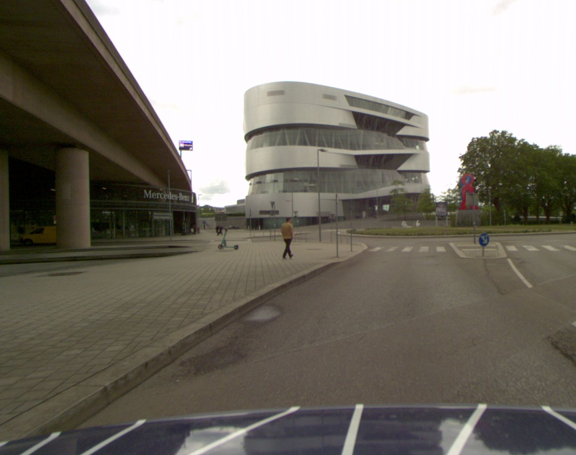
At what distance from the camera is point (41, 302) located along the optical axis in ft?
27.3

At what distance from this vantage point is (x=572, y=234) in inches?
979

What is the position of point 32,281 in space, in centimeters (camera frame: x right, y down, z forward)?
(-661, 145, 1146)

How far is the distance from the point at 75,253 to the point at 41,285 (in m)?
15.9

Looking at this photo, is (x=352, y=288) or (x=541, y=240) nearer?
(x=352, y=288)

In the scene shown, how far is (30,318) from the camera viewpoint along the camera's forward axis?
22.7 feet

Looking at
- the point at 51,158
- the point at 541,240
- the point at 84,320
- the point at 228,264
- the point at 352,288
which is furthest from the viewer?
the point at 51,158

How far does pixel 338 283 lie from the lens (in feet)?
33.3

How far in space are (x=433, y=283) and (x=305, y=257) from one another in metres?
9.97

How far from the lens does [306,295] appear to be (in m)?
8.76

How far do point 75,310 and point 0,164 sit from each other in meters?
28.1

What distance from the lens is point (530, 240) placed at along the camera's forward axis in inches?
863

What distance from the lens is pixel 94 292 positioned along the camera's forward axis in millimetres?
9301

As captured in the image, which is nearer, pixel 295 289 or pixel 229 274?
pixel 295 289

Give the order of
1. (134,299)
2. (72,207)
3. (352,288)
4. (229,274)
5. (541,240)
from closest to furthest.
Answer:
(134,299)
(352,288)
(229,274)
(541,240)
(72,207)

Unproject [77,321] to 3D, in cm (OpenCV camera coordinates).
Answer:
(-317, 147, 656)

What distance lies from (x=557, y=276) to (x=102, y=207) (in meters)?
52.2

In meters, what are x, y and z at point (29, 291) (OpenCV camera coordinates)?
(-5.68, 1.45, 9.75)

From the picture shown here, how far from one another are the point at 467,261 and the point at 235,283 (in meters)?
8.16

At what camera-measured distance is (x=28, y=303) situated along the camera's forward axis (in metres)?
8.18

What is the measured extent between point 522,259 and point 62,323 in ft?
43.8

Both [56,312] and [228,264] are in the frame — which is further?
[228,264]

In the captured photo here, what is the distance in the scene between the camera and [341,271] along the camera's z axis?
41.5 ft
